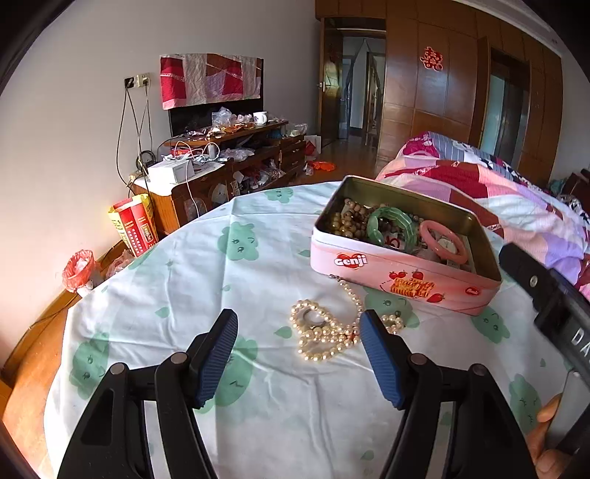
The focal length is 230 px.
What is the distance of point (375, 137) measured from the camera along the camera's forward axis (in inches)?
125.60

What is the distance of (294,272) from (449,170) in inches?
30.51

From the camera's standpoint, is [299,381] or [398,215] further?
[398,215]

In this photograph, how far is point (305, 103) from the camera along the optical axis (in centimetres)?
231.8

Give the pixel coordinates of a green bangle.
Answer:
(391, 224)

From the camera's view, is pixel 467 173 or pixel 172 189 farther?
pixel 172 189

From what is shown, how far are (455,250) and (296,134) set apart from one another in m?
1.780

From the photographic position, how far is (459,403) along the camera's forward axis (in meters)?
0.052

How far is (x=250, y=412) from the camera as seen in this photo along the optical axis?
0.120 m

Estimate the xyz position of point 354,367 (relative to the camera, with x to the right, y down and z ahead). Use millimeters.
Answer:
(42, 83, 147)

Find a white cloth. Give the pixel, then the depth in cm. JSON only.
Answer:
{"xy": [257, 398], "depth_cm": 12.8}

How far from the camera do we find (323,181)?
196.7cm

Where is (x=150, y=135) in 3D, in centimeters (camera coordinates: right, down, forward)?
(-88.7, -71.5, 101.7)

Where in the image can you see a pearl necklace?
(324, 333)

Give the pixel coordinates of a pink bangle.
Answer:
(443, 241)

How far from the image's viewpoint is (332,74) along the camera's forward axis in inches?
99.37

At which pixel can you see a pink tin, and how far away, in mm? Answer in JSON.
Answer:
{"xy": [397, 272], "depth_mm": 187}

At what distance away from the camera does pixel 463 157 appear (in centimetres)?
89.2

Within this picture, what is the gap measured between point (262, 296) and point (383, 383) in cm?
14.1

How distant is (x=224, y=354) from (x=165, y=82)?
4.604 feet

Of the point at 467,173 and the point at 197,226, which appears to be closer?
the point at 197,226

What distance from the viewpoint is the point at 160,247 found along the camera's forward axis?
0.236 metres
